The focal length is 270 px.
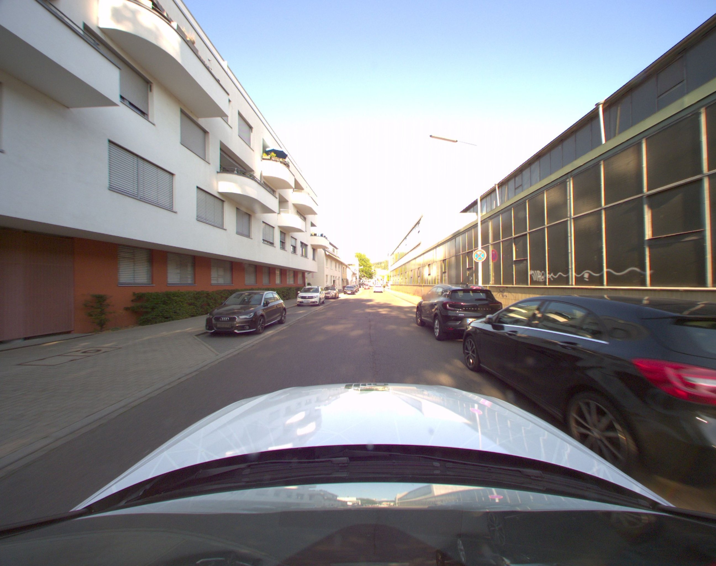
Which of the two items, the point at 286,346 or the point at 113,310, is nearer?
the point at 286,346

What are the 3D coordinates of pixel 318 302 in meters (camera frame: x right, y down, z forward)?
(-3.29, 1.57, 20.03)

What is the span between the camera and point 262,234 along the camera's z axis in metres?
19.0

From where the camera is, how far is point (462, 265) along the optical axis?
16.6 metres

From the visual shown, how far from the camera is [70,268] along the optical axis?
8624mm

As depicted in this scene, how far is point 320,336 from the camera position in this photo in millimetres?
8097

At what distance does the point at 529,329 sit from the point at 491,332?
86cm

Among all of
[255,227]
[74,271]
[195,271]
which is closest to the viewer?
[74,271]

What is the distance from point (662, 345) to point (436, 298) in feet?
20.4

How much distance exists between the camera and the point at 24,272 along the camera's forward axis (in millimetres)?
7489

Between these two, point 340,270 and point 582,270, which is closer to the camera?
point 582,270

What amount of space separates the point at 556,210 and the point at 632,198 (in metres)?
2.39

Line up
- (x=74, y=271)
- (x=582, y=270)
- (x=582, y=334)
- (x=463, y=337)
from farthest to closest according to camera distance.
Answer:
(x=74, y=271), (x=582, y=270), (x=463, y=337), (x=582, y=334)

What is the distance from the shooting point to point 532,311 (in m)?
3.38

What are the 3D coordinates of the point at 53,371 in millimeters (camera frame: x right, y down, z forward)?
(-5878, 1689, 5084)

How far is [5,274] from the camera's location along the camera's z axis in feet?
23.3

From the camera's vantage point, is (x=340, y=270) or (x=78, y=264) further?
(x=340, y=270)

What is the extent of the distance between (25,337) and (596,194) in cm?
1579

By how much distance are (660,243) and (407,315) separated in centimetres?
918

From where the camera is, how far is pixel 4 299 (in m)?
7.08

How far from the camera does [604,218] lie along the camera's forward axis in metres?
6.60

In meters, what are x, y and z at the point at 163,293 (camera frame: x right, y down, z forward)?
(-8.69, 0.50, 11.68)

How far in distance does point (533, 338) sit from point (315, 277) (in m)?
38.7
